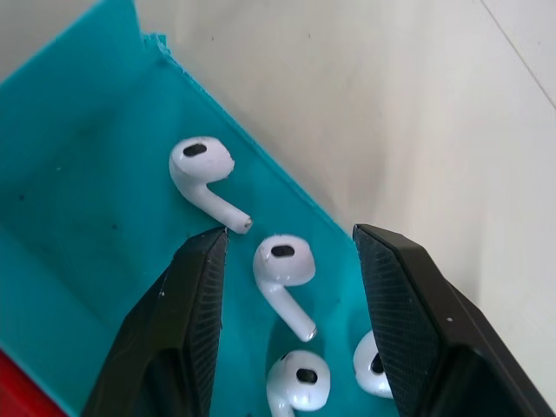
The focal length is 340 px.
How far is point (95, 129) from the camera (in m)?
0.103
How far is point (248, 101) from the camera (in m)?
0.119
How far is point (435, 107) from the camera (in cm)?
13.0
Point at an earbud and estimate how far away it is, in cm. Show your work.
Location: (282, 262)
Edges: (283, 234), (285, 321)
Span in the image = √((285 − 283)² + (321 − 234)²) = 87 px
Actual span ≈ 2.5 cm
Depth = focal length × actual span ÷ span in the image = 340 × 2.5 ÷ 87 = 9.8 cm
